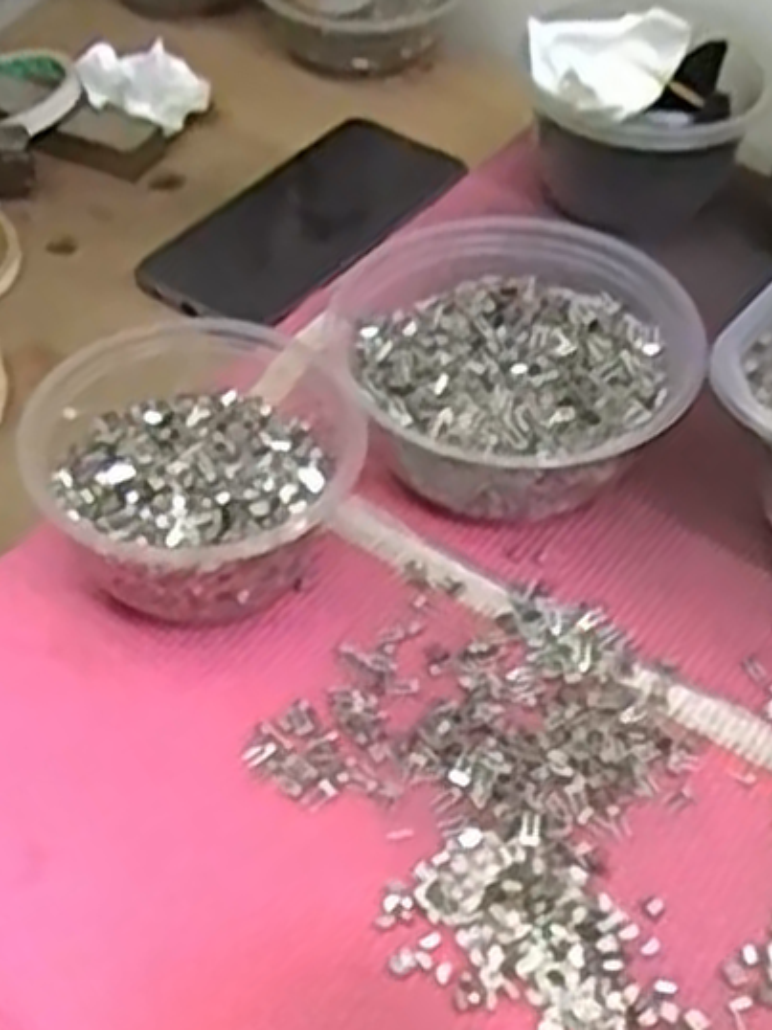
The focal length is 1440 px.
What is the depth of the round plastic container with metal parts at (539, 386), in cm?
55.6
